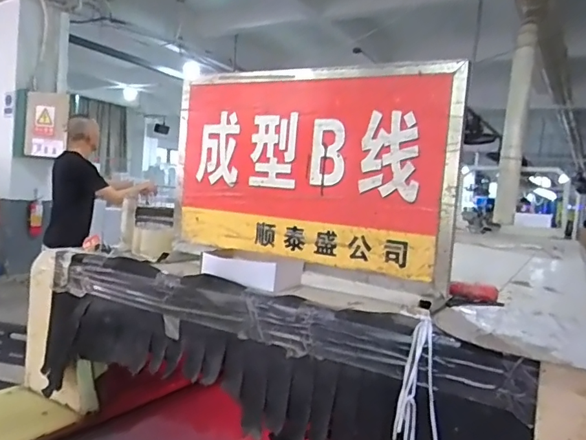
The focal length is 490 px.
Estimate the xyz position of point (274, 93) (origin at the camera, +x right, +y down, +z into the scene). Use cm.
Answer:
(-4.3, -29.8, 114.8)

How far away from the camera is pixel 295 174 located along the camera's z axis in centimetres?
110.9

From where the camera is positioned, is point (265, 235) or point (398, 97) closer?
point (398, 97)

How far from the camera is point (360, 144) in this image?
1038 mm

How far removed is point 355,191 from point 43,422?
0.898m

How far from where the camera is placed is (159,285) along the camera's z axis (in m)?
1.046

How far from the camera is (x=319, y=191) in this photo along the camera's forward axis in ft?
3.551

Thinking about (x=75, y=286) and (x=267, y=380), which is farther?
(x=75, y=286)

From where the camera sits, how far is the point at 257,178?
3.804ft

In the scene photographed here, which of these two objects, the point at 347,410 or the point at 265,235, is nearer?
the point at 347,410

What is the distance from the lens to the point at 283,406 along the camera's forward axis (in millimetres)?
891

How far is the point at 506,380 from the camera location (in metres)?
0.707

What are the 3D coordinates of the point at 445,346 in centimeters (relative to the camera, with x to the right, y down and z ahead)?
(23.4, 19.5, 75.1)

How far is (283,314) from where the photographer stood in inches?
35.46

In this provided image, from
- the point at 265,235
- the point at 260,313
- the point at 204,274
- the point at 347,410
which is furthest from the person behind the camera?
the point at 265,235

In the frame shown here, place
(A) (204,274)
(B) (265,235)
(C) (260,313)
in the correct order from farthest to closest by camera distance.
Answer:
(B) (265,235), (A) (204,274), (C) (260,313)

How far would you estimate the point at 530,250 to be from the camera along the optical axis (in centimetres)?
254.0

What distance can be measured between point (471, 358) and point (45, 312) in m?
1.037

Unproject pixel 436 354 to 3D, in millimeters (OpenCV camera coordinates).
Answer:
(222, 208, 754)

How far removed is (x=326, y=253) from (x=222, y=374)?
1.090ft

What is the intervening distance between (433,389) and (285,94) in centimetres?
70.7

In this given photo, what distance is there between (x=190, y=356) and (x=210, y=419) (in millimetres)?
352

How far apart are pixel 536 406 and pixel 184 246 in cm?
86.4
